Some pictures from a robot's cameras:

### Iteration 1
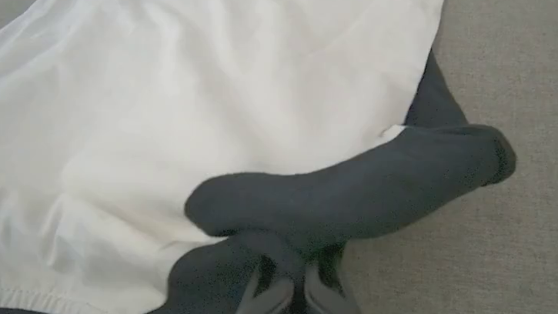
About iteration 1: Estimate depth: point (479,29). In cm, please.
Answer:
around 29.8 cm
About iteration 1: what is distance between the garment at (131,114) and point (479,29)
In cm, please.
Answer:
around 27.0 cm

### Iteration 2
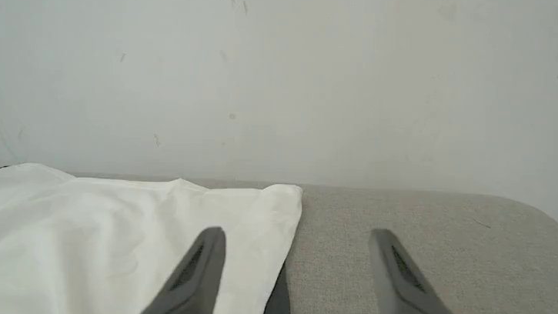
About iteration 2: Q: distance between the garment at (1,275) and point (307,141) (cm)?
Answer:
around 41.8 cm
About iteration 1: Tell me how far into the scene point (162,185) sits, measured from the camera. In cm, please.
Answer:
around 21.5 cm
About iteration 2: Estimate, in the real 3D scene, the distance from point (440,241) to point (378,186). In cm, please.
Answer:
around 25.0 cm
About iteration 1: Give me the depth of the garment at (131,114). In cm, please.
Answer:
around 26.4 cm
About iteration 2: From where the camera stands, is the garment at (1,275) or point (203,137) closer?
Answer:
the garment at (1,275)
